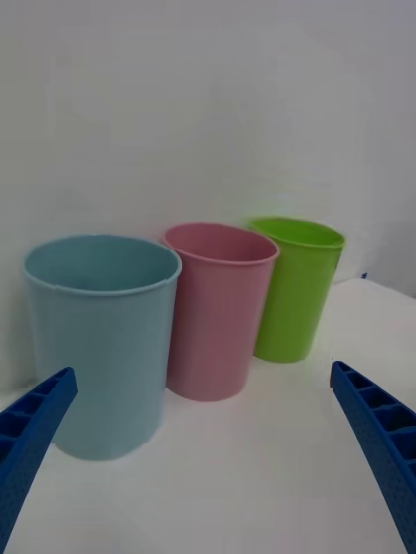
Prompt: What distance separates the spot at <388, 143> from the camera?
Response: 803 mm

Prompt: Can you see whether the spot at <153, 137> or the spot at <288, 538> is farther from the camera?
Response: The spot at <153, 137>

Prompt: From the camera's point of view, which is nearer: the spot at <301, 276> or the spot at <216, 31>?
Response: The spot at <216, 31>

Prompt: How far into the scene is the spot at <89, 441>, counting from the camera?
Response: 384 mm

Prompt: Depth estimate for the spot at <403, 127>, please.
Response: 816 mm

